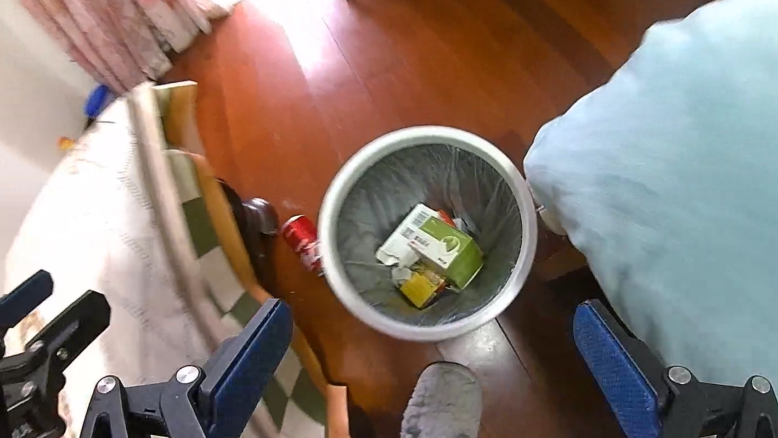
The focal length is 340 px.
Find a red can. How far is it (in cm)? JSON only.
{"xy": [299, 231], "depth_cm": 58.0}
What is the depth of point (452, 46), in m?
0.76
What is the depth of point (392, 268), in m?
0.50
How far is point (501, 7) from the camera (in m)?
0.80
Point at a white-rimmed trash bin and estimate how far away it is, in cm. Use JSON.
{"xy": [451, 170], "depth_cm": 43.7}
